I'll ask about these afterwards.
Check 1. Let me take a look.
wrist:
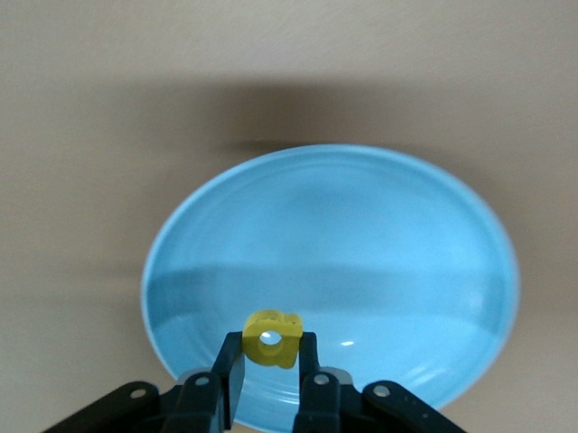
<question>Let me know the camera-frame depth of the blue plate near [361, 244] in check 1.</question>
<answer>about 7 inches</answer>
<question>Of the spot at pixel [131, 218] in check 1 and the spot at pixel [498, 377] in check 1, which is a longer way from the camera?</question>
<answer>the spot at pixel [498, 377] in check 1</answer>
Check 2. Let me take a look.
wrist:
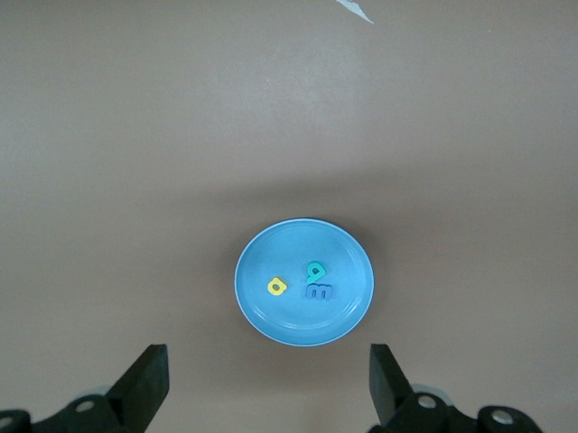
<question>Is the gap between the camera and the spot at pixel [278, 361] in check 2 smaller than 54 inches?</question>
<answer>yes</answer>
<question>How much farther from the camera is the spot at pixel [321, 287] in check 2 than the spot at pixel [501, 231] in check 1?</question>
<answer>13 inches</answer>
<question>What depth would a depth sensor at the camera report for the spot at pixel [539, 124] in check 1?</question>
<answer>about 7 inches</answer>
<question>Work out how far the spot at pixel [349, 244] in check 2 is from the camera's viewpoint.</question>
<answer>about 19 inches</answer>
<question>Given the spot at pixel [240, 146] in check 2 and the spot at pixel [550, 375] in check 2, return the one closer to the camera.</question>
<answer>the spot at pixel [240, 146] in check 2</answer>
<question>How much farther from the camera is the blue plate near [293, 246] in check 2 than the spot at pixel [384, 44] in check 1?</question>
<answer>14 inches</answer>
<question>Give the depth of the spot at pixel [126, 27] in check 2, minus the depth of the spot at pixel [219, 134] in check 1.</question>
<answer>11 inches</answer>
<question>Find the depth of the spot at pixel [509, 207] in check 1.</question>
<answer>about 7 inches</answer>
